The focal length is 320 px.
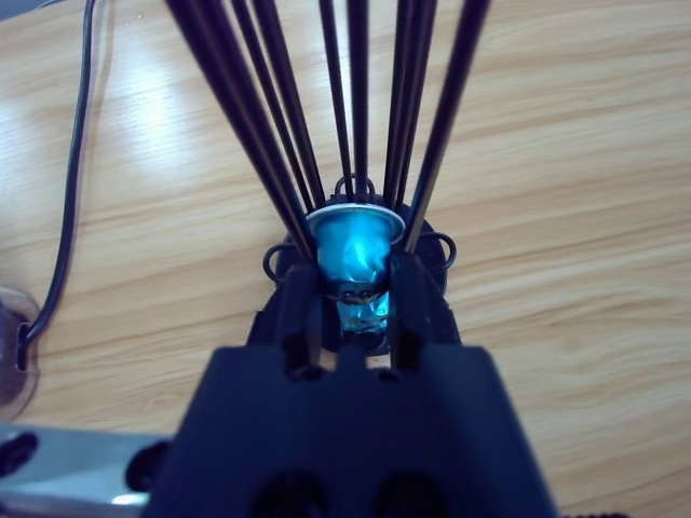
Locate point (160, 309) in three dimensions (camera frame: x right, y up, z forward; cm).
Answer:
(-12.8, -2.3, 21.2)

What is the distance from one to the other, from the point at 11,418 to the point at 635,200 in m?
0.438

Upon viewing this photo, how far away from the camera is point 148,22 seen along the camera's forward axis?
0.293m

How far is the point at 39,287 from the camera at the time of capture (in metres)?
0.219

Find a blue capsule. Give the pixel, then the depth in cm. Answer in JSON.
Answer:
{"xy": [356, 241], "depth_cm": 10.4}

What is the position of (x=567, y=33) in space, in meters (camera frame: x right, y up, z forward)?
(0.185, 0.208, 0.271)

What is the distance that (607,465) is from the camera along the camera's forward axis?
17.6cm

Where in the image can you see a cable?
[71, 206]

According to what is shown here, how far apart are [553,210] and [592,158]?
57mm

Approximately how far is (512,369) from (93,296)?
0.276 m

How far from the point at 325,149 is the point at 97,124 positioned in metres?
0.191

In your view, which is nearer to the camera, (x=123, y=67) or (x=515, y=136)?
(x=515, y=136)

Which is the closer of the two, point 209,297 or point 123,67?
point 209,297

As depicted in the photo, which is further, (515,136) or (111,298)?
(515,136)

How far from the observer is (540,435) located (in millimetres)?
182

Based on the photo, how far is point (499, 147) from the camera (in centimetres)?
23.9

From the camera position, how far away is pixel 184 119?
10.13 inches

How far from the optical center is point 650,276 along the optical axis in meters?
0.207

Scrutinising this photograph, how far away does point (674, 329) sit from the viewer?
196mm
